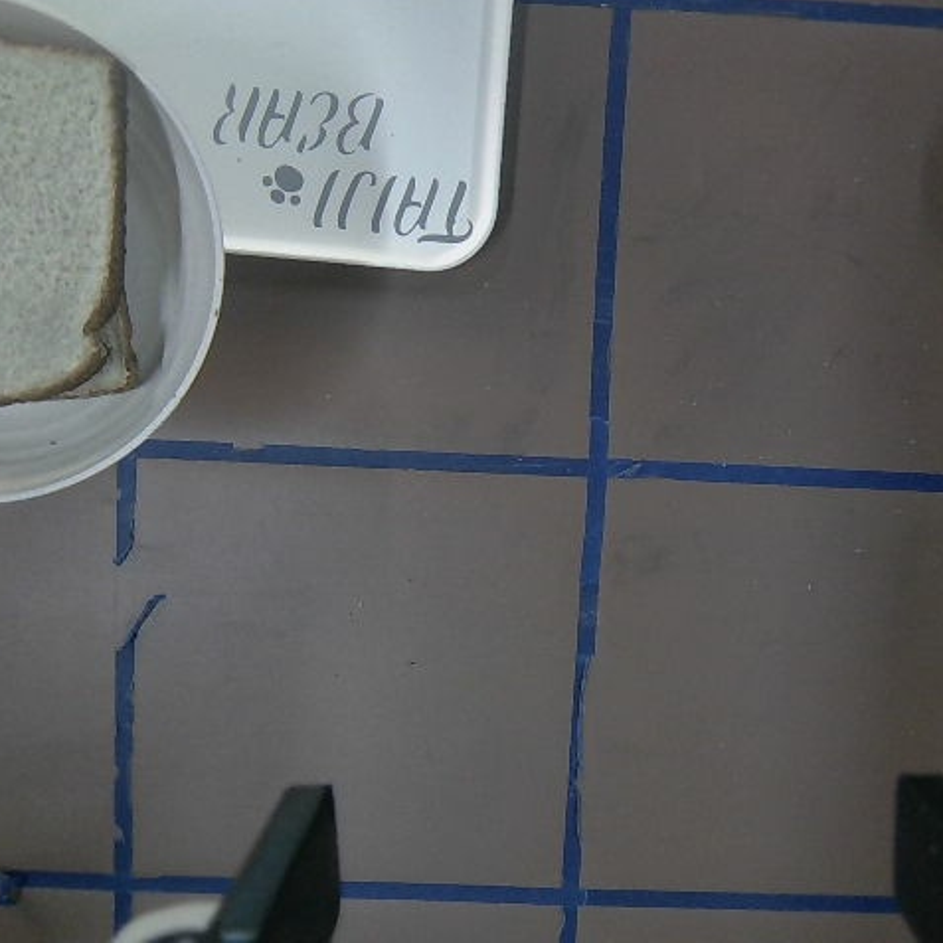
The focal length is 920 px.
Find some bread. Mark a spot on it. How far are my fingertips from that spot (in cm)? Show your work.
Where the fingertips would meet: at (609, 799), depth ≈ 16.0 cm
Bread: at (16, 315), depth ≈ 30.4 cm
Forward = object depth − fingertip depth = 30.4 − 16.0 = 14.4 cm
Right of the fingertips ≈ -18.5 cm
Down from the fingertips ≈ -10.8 cm
Total distance = √(forward² + right² + down²) = √(14.4² + (-18.5)² + (-10.8)²) = 25.8 cm
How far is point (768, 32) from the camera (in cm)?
46.5
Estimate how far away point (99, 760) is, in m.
0.490
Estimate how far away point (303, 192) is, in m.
0.465
